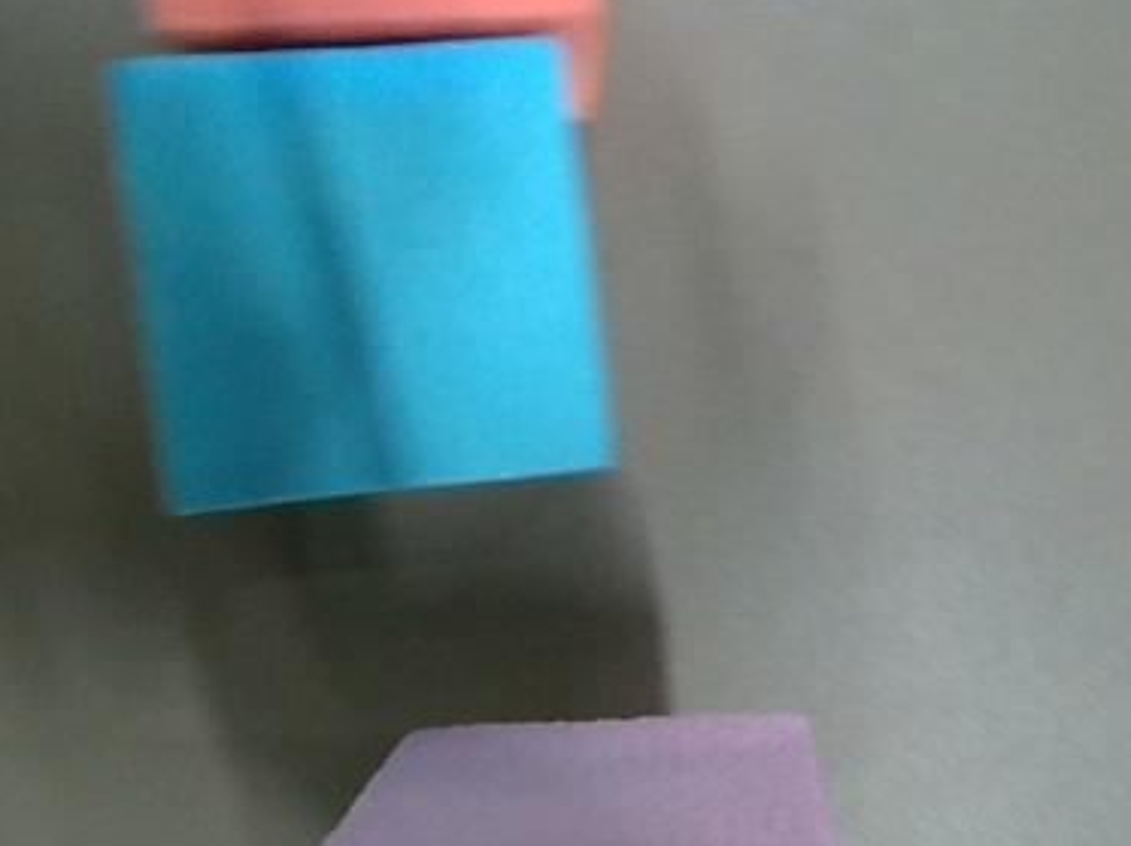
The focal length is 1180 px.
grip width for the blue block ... 2 inches
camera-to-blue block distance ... 6 inches
